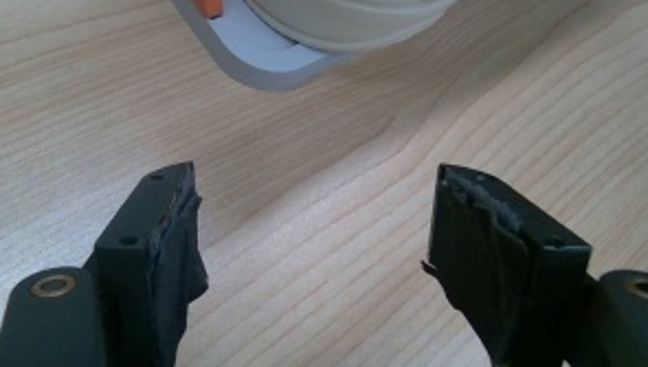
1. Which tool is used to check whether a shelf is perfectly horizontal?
A spirit level
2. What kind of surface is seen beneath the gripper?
It is a light-coloured surface with a wood-grain pattern.
3. Distance of point (159, 324) from camera < 20 centimeters?
Yes
4. Taking depth into account, what's the distance between point (115, 350) and point (591, 25)? I need it in centimeters. Tell me briefly.
Approximately 28.0 centimeters.
5. Which object has the greater depth, point (231, 269) or point (376, 176)? Tell me briefly.
Point (376, 176) lies farther out.
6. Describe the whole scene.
Two dark gripper fingers reach in from the lower left and lower right, held apart over a pale wood-grain surface. At the top edge, part of a grey object with a rounded corner is visible, with a cream-coloured rounded item and a bit of orange on it.
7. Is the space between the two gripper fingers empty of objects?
Yes, it's empty.
